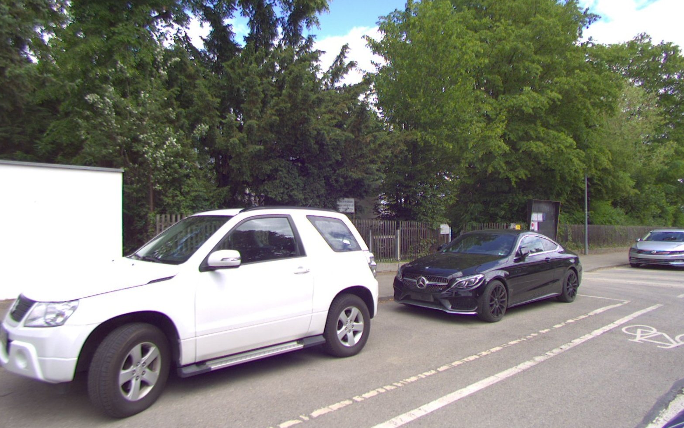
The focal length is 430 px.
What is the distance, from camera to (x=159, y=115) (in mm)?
9465

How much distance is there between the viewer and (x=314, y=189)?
10839 millimetres

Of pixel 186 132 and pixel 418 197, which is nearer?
pixel 186 132

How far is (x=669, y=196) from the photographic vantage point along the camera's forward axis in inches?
1335

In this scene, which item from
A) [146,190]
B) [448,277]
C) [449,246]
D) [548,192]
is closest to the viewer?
[448,277]

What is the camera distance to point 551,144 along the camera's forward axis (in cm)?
1729

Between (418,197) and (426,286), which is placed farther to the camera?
(418,197)

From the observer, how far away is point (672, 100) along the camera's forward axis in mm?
35265

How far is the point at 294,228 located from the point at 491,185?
1558cm

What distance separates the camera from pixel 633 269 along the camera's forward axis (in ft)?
50.6

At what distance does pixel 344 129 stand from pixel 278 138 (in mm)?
2093

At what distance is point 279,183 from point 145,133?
3011 millimetres

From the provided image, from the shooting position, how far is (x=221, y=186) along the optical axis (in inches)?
468

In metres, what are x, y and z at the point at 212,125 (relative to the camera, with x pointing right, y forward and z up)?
(-3.05, 10.06, 2.00)

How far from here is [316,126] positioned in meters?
9.85

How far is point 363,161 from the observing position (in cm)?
1160

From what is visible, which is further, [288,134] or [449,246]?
[288,134]

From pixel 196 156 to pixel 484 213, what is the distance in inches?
568

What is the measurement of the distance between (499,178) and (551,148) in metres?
2.76

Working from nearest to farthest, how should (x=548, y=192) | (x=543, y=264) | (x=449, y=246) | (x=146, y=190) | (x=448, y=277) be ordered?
1. (x=448, y=277)
2. (x=543, y=264)
3. (x=449, y=246)
4. (x=146, y=190)
5. (x=548, y=192)

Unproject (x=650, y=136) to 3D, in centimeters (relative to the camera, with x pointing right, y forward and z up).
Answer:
(2067, 3041, 495)

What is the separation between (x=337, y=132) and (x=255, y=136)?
1918 mm

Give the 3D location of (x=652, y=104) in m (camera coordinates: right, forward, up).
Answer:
(24.39, 35.82, 8.26)
